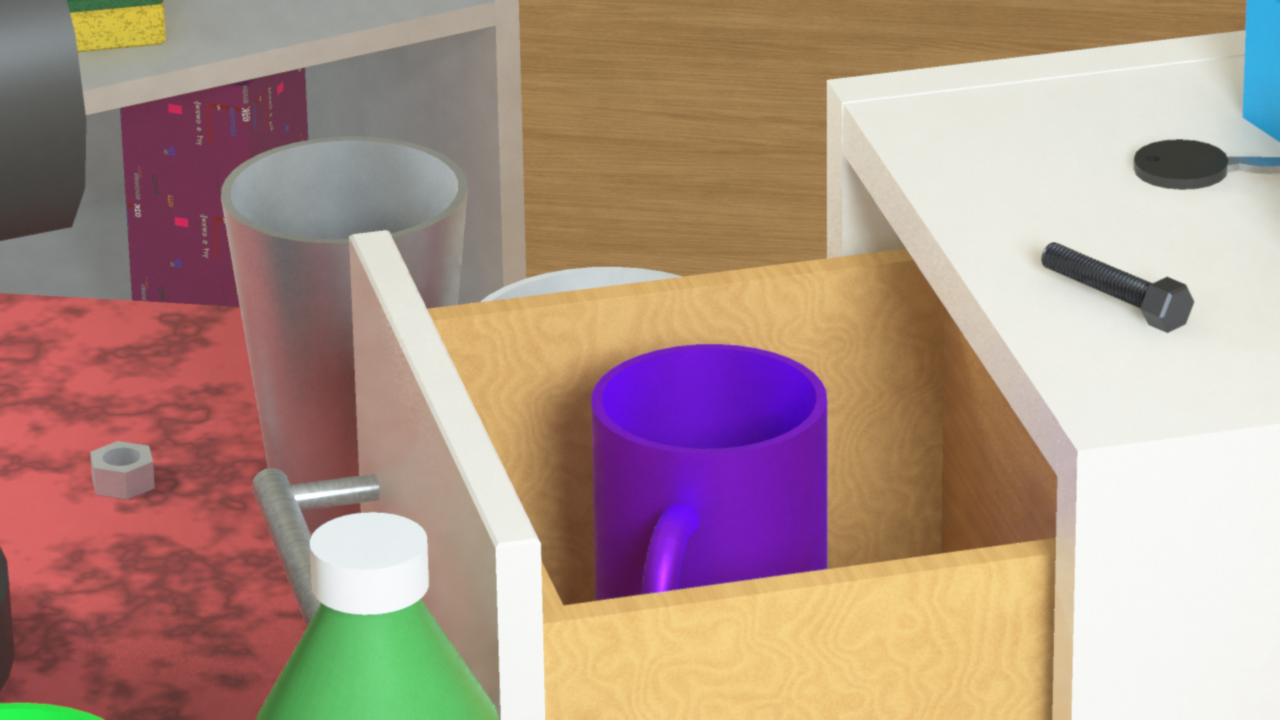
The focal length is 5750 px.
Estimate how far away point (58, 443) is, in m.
1.902
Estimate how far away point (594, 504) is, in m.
1.652
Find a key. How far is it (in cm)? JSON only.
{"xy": [1193, 164], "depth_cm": 166.1}
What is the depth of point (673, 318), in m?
1.707
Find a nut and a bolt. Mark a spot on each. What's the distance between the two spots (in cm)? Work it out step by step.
Nut: at (122, 470), depth ~ 186.3 cm
Bolt: at (1152, 299), depth ~ 157.1 cm
Difference across the image ~ 31.2 cm
Depth difference = 186.3 - 157.1 = 29.2 cm
Distance = sqrt(difference across the image**2 + depth difference**2) = sqrt(31.2**2 + 29.2**2) = 42.7 cm
